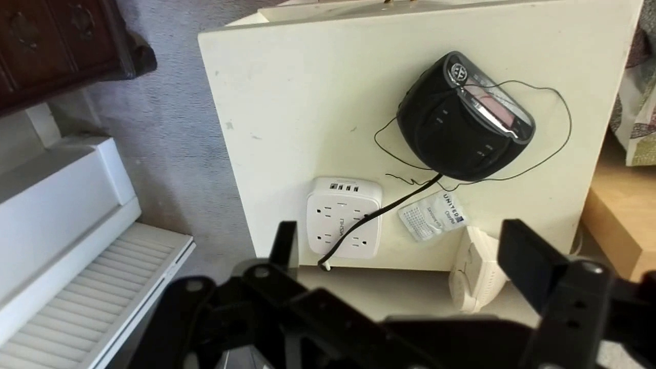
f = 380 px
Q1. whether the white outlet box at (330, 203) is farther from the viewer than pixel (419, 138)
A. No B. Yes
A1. B. Yes

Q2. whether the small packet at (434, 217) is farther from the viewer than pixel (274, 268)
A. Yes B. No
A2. A. Yes

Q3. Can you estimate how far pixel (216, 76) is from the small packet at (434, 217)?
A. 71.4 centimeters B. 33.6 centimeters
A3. B. 33.6 centimeters

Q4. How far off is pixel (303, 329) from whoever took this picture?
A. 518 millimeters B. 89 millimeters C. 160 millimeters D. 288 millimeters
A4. B. 89 millimeters

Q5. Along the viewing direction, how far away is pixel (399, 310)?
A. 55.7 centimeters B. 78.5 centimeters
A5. A. 55.7 centimeters

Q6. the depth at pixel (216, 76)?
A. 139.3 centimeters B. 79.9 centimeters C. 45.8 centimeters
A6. C. 45.8 centimeters

